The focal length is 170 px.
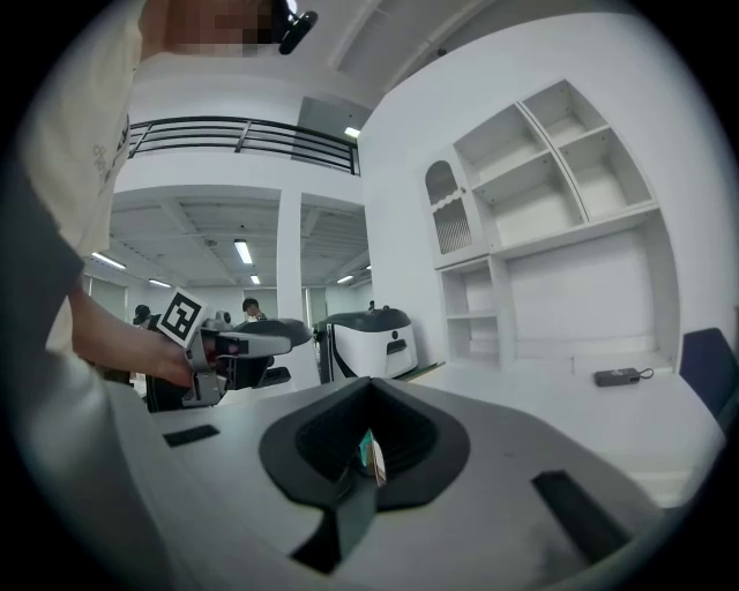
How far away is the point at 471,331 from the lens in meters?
0.953

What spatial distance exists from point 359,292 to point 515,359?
5.648 m

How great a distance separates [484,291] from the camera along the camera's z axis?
0.892 metres

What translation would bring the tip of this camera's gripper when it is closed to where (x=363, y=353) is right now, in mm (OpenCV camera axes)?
(-44, 311, 836)

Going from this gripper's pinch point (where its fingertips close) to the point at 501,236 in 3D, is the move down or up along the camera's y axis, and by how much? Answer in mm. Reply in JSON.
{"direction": "up", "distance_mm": 337}

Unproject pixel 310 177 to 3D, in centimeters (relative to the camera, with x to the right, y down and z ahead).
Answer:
(-69.0, -124.6, 167.0)

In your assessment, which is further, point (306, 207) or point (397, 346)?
point (306, 207)

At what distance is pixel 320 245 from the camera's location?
3513mm

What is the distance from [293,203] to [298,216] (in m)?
0.152

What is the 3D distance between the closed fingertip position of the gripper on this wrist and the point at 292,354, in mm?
719

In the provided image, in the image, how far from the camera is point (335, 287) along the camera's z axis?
6.351m

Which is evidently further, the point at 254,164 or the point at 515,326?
the point at 254,164

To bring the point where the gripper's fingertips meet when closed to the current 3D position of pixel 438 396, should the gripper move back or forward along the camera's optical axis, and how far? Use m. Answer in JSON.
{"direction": "back", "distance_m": 0.028}

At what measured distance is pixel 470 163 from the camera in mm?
783

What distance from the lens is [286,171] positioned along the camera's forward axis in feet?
5.031

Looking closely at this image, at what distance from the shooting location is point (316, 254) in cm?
403.1

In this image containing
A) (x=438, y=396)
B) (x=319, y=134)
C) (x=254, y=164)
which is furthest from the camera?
(x=319, y=134)

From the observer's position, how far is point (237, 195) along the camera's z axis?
137.5cm

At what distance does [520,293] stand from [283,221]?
1.884 meters

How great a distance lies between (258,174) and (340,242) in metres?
2.232

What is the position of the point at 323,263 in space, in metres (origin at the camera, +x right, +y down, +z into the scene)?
(-1.358, -0.719, 4.743)

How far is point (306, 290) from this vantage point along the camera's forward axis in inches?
239.59

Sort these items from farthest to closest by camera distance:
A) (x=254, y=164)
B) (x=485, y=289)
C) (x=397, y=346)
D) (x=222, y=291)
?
(x=222, y=291)
(x=254, y=164)
(x=397, y=346)
(x=485, y=289)

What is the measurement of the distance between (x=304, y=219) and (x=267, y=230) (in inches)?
26.51

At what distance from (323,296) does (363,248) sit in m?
3.109

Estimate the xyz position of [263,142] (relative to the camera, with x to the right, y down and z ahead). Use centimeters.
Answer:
(-135.3, -183.6, 156.1)

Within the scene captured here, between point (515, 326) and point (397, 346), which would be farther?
point (397, 346)
